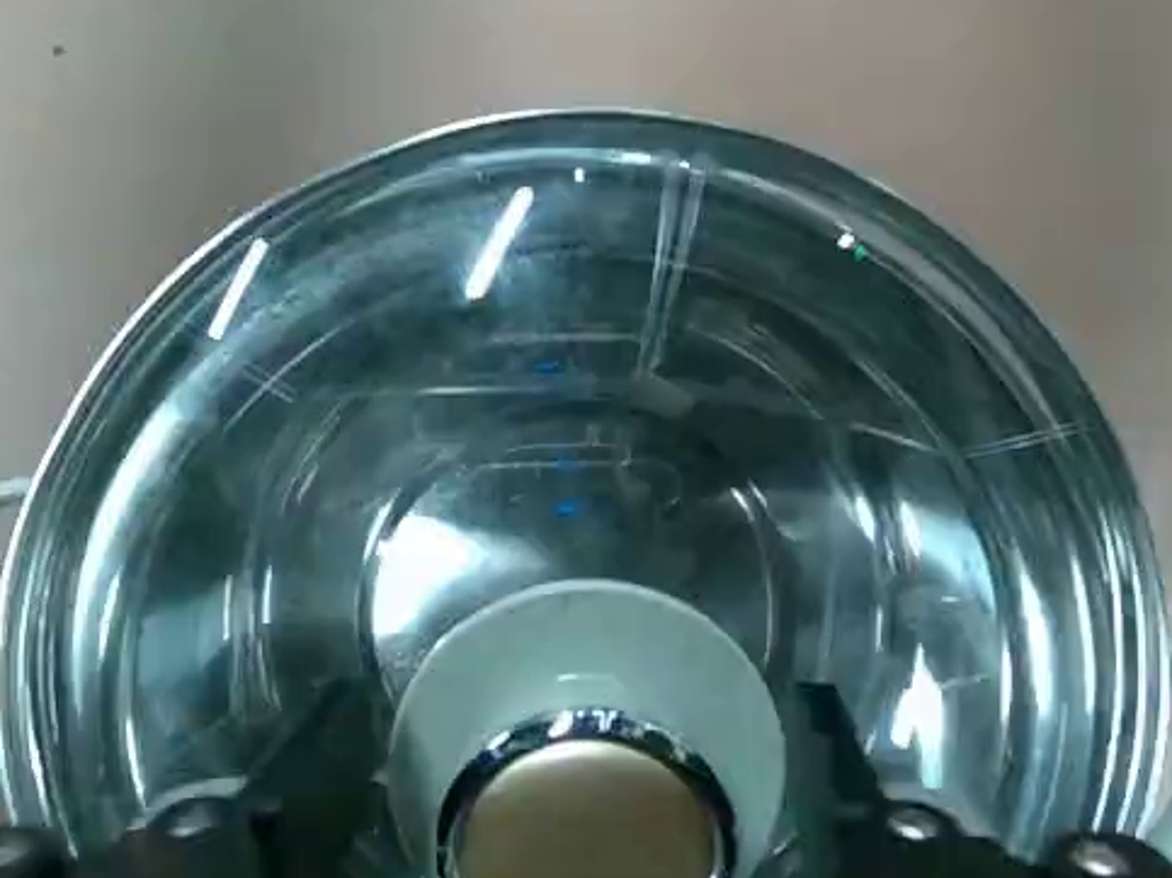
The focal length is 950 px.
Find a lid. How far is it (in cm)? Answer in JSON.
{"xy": [661, 352], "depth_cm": 20.6}
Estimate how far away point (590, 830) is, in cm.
13.0
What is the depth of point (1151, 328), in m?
0.338
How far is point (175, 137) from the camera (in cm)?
31.7
